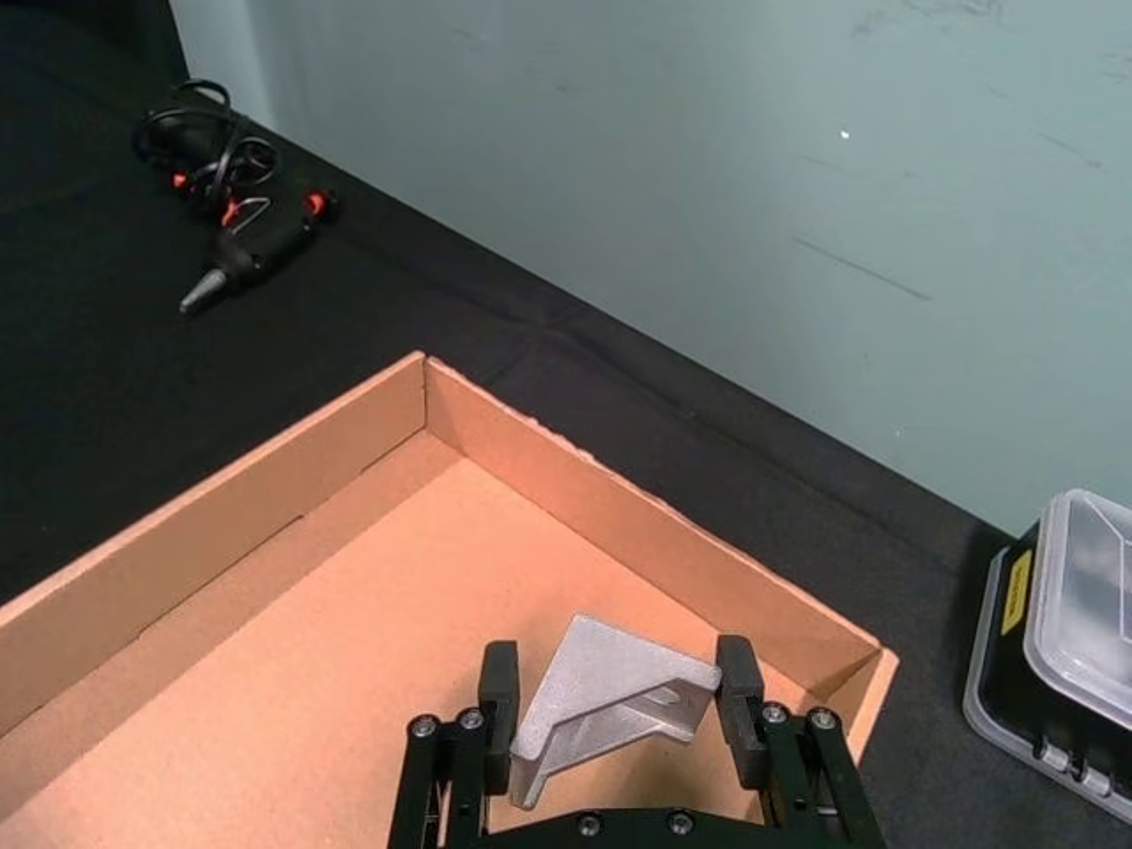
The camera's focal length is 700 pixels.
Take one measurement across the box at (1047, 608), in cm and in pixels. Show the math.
True size ≈ 9.3 cm
Opposite edges: (1047, 506), (1047, 773)
Apparent size = 773 - 506 = 267 px
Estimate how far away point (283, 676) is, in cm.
21.8
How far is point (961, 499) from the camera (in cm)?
61.1
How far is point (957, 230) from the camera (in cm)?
49.8
